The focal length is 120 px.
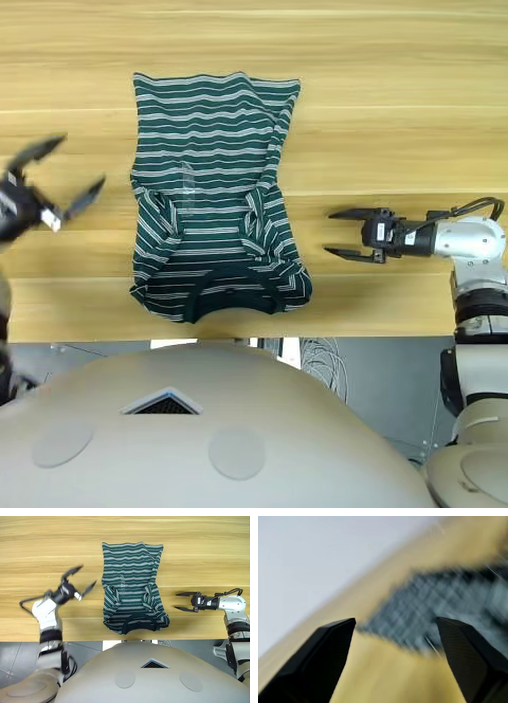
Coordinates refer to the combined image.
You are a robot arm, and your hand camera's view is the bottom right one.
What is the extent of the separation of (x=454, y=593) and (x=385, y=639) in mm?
186

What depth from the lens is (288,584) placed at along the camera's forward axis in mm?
582

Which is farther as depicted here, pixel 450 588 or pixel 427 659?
pixel 450 588

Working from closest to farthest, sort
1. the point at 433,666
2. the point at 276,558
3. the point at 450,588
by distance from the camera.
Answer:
the point at 433,666, the point at 450,588, the point at 276,558

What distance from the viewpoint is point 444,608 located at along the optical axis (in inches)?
9.73

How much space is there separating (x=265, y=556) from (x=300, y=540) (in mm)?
173

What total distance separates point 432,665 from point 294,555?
2.494ft

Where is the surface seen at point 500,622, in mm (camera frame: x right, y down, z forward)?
(172, 10, 177)

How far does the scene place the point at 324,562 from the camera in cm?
67.4

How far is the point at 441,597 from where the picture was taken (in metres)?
0.277

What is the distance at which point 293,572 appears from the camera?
0.591m

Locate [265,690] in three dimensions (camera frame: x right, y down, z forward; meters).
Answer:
(-0.041, 0.025, 0.039)

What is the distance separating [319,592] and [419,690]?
0.722 m

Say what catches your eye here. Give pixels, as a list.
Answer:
- shirt (441, 613)

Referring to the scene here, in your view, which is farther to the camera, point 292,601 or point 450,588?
point 292,601

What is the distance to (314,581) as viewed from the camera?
661 millimetres

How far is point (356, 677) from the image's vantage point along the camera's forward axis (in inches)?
9.26

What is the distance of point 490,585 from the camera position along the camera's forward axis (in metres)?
0.236
